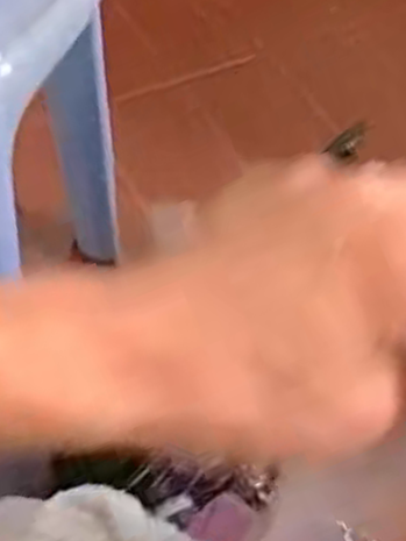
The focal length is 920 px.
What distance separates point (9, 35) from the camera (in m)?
0.306

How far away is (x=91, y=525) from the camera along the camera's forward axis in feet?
1.229

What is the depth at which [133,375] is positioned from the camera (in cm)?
20.3

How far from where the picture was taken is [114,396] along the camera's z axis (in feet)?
0.668

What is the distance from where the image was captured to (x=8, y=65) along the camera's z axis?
1.013 ft

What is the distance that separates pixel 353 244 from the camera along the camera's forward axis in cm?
20.5

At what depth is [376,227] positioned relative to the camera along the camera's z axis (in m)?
0.206

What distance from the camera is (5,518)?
1.244 ft

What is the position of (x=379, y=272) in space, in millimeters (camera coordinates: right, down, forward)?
(38, 1, 204)

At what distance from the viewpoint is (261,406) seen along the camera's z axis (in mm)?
205
